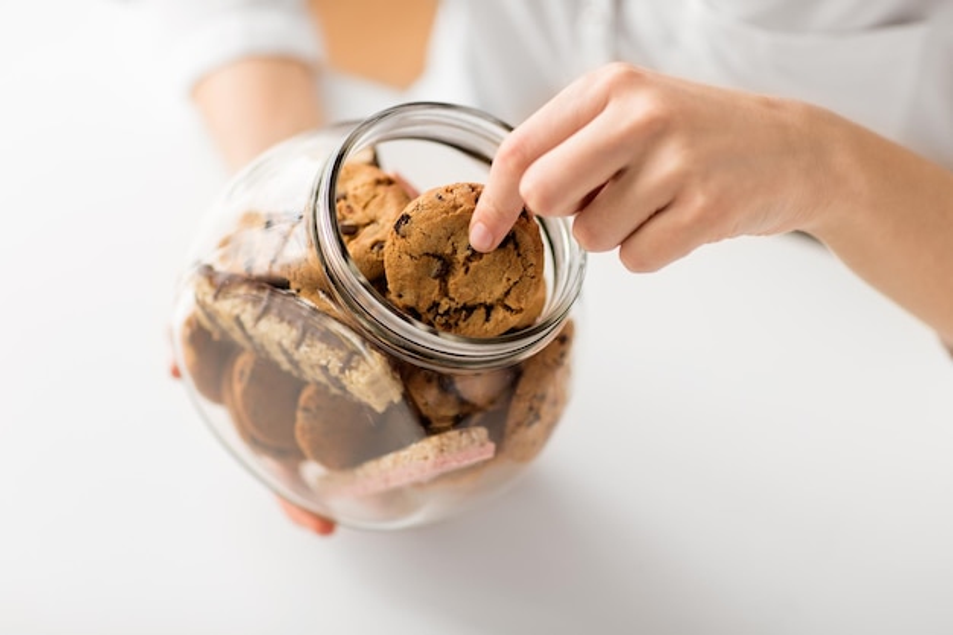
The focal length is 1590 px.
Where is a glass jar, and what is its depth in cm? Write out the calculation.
Pixel: (355, 347)
Edges: (264, 156), (462, 509)
Span in the image = √((462 − 264)² + (509 − 156)²) = 405 px
Physical span ≈ 15.8 cm
Depth = focal length × physical span ÷ span in the image = 1590 × 15.8 ÷ 405 = 62.0 cm
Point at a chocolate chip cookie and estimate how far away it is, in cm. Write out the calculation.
Pixel: (462, 268)
Edges: (392, 229), (541, 309)
Span in the image = √((541 − 392)² + (309 − 229)²) = 169 px
Physical span ≈ 6.2 cm
Depth = focal length × physical span ÷ span in the image = 1590 × 6.2 ÷ 169 = 58.3 cm
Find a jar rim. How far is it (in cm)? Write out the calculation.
Pixel: (378, 306)
Edges: (360, 124), (509, 364)
Span in the image = √((509 − 360)² + (364 − 124)²) = 282 px
Physical span ≈ 10.4 cm
Depth = focal length × physical span ÷ span in the image = 1590 × 10.4 ÷ 282 = 58.6 cm
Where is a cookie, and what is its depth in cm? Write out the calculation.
Pixel: (294, 337)
Edges: (192, 282), (402, 396)
Span in the image = √((402 − 192)² + (396 − 282)²) = 239 px
Physical span ≈ 9.0 cm
Depth = focal length × physical span ÷ span in the image = 1590 × 9.0 ÷ 239 = 59.9 cm
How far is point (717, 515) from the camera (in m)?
0.74
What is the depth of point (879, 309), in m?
0.80
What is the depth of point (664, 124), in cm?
56.6
